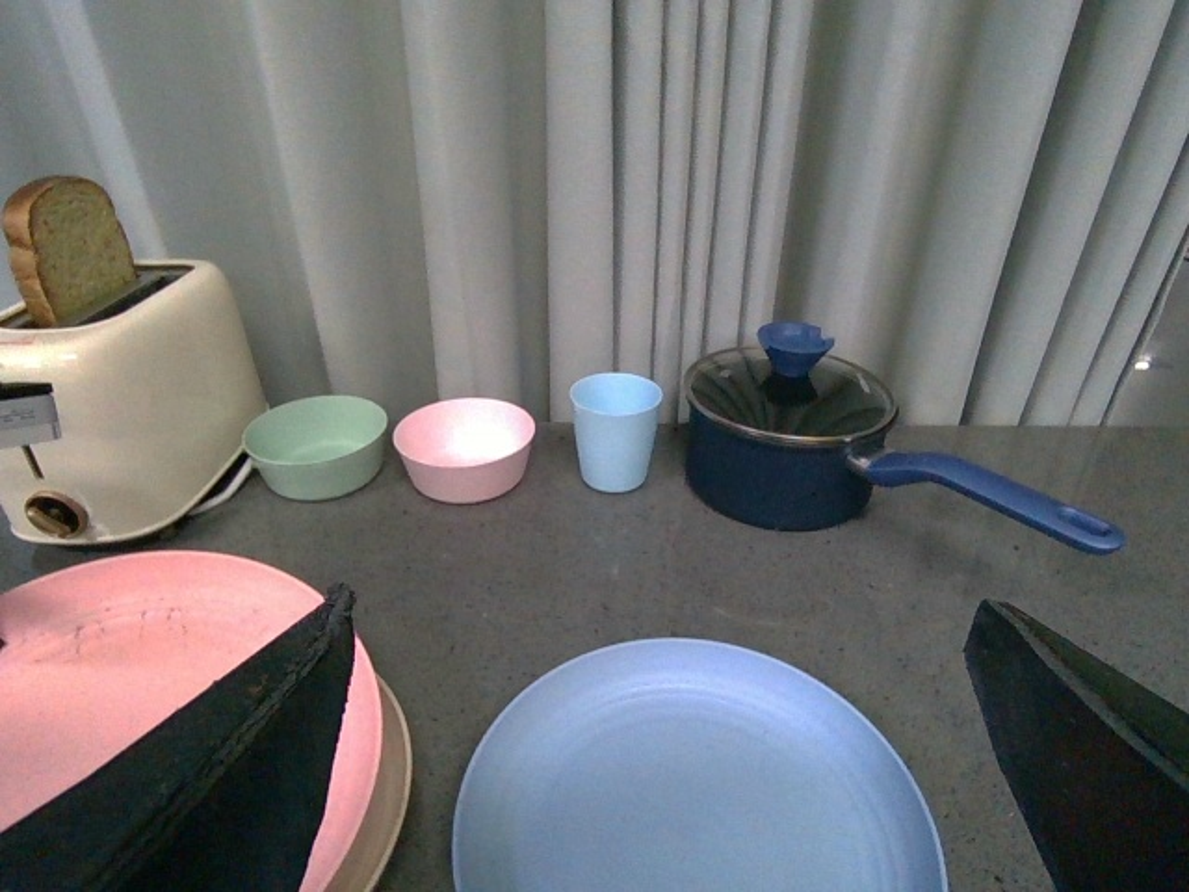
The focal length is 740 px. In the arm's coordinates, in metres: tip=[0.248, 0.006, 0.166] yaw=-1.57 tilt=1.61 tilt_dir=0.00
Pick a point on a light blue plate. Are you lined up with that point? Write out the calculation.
Light blue plate: at (697, 783)
Going straight down, the gripper lands: below the image
Offset right in the image ≈ 0.038 m
Offset up in the image ≈ 0.178 m
Image right, in the arm's axes = (cos(yaw), sin(yaw)) = (cos(-1.57), sin(-1.57)) = (0.001, -1.000)
Image up, in the arm's axes = (-sin(yaw), cos(yaw)) = (1.000, 0.001)
Move = offset right · image right + offset up · image up = 0.038 · (0.001, -1.000) + 0.178 · (1.000, 0.001) = (0.178, -0.038) m
Goal = tip + move = (0.248, 0.006) + (0.178, -0.038) = (0.426, -0.032) m
Distance to move = √(0.178² + (-0.038)²) = 0.182 m
Lined up (within 0.02 m)? 0.182 ≥ 0.02, so no
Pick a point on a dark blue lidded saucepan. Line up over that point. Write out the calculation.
Dark blue lidded saucepan: at (790, 437)
Going straight down, the gripper lands: below the image
Offset right in the image ≈ 0.127 m
Offset up in the image ≈ 0.395 m
Image right, in the arm's axes = (cos(yaw), sin(yaw)) = (cos(-1.57), sin(-1.57)) = (0.001, -1.000)
Image up, in the arm's axes = (-sin(yaw), cos(yaw)) = (1.000, 0.001)
Move = offset right · image right + offset up · image up = 0.127 · (0.001, -1.000) + 0.395 · (1.000, 0.001) = (0.395, -0.127) m
Goal = tip + move = (0.248, 0.006) + (0.395, -0.127) = (0.643, -0.121) m
Distance to move = √(0.395² + (-0.127)²) = 0.415 m
Lined up to begin with (within 0.02 m)? 0.415 ≥ 0.02, so no
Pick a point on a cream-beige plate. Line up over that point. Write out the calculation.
Cream-beige plate: at (387, 783)
Going straight down, the gripper lands: below the image
Offset right in the image ≈ -0.113 m
Offset up in the image ≈ 0.159 m
Image right, in the arm's axes = (cos(yaw), sin(yaw)) = (cos(-1.57), sin(-1.57)) = (0.001, -1.000)
Image up, in the arm's axes = (-sin(yaw), cos(yaw)) = (1.000, 0.001)
Move = offset right · image right + offset up · image up = -0.113 · (0.001, -1.000) + 0.159 · (1.000, 0.001) = (0.159, 0.113) m
Goal = tip + move = (0.248, 0.006) + (0.159, 0.113) = (0.407, 0.119) m
Distance to move = √(0.159² + 0.113²) = 0.195 m
Lined up to begin with (within 0.02 m)? 0.195 ≥ 0.02, so no
